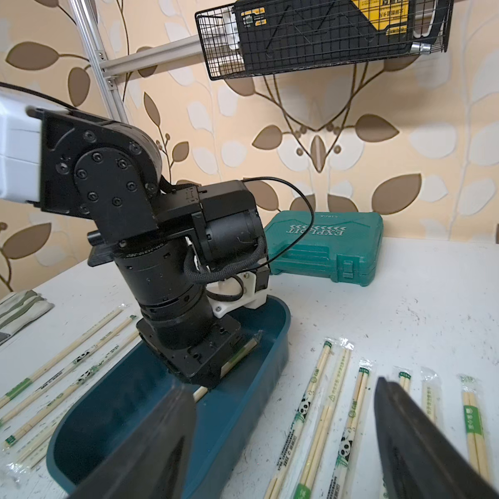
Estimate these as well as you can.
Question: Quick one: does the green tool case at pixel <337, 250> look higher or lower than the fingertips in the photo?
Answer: higher

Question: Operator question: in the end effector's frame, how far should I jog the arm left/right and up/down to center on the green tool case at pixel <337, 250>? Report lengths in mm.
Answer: right by 99 millimetres, down by 136 millimetres

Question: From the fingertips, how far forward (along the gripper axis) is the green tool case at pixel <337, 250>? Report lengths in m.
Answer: ~0.368 metres

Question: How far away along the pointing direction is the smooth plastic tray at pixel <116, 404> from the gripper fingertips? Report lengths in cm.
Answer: ~14.4 centimetres

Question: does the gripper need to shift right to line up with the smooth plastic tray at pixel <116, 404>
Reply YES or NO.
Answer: NO

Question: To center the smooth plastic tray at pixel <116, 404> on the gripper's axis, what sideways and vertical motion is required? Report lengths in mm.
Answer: left by 187 millimetres, down by 204 millimetres

